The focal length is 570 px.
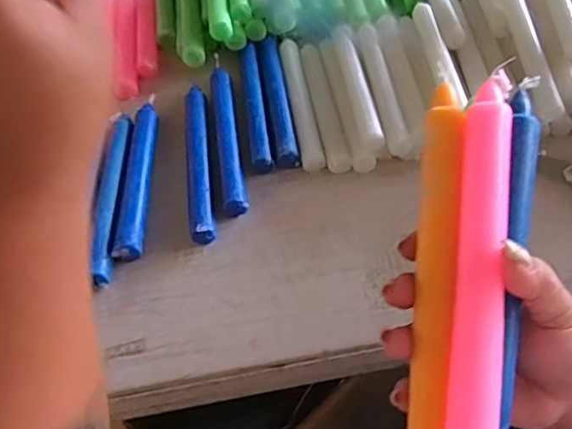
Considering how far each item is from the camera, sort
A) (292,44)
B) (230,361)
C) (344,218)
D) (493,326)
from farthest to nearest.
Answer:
(292,44) > (344,218) > (230,361) > (493,326)

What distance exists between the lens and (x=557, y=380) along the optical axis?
27.1 centimetres

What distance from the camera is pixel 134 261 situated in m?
0.52

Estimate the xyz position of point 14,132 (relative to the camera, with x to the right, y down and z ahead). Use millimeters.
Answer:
(-102, -31, 239)

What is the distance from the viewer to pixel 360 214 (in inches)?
19.99

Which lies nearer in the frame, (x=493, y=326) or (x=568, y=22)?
(x=493, y=326)

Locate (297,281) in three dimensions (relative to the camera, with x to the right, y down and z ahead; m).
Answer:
(0.010, 0.057, 0.482)

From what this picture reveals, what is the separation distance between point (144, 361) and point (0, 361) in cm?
22.0

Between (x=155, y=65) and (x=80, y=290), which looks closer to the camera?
(x=80, y=290)

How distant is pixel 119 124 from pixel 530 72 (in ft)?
1.35

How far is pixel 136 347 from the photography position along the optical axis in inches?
18.48

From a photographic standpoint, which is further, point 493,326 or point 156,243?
point 156,243

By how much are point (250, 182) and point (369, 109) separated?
0.13 m

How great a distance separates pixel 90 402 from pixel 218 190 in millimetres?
290

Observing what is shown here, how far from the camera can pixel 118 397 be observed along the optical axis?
452mm

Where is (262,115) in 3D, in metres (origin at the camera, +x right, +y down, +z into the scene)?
(-0.021, -0.098, 0.595)

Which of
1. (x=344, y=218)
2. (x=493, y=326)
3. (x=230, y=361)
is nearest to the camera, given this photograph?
(x=493, y=326)

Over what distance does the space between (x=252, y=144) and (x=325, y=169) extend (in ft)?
0.25

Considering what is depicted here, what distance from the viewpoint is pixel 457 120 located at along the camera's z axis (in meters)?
0.28

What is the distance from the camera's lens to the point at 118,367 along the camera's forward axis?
45.9 centimetres

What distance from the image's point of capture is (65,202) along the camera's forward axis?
10.12 inches

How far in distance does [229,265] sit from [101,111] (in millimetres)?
263

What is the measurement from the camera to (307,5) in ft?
2.25
